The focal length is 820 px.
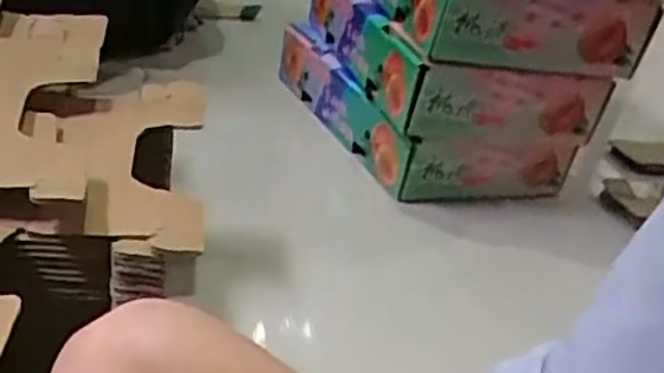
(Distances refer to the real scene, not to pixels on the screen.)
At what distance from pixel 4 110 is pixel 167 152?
0.18m

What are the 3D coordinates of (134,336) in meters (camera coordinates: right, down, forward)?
(-0.094, 0.071, 0.381)

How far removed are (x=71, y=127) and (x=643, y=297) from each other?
22.49 inches

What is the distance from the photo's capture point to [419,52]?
103.5 centimetres

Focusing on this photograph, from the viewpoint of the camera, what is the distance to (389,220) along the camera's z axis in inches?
41.48

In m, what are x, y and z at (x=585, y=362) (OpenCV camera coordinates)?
(0.078, 0.057, 0.282)

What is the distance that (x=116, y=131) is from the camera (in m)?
0.76

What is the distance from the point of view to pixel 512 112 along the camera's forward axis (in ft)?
3.43

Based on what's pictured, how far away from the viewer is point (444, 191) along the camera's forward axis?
3.602ft

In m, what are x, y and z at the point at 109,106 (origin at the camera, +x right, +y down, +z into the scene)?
(-0.211, -0.076, 0.757)

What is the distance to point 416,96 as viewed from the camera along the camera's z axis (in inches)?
39.73

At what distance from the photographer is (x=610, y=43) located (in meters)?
1.03

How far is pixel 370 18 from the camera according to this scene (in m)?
1.19

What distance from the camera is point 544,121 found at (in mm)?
1082

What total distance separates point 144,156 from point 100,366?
419 mm
